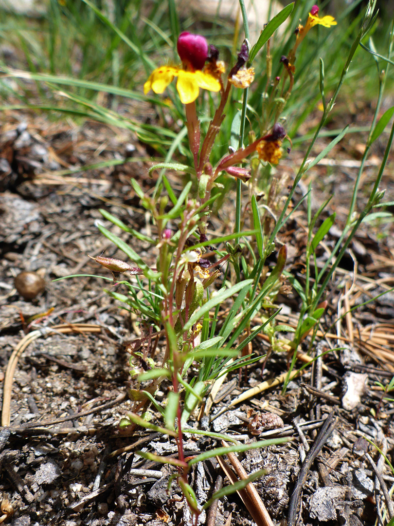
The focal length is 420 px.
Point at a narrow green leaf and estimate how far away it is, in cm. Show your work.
Position in the image: (236, 448)
Opposite edges: (188, 462), (287, 438)
Size in the image = √((287 − 188)² + (462 − 438)²) = 102 px
Real size ≈ 1.8 cm
Distance from the camera = focal length × real size / size in the image = 420 × 1.8 / 102 = 7.4 cm
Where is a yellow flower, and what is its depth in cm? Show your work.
Position in the image: (182, 83)
Opposite edges: (147, 80), (219, 85)
Size in the image = √((219 − 147)² + (85 − 80)²) = 72 px
Real size ≈ 1.4 cm
Distance from the camera = focal length × real size / size in the image = 420 × 1.4 / 72 = 8.2 cm
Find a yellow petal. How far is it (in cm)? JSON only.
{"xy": [160, 79], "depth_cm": 7.7}
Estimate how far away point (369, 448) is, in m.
0.11
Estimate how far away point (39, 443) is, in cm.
10.3
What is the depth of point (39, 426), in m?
0.10
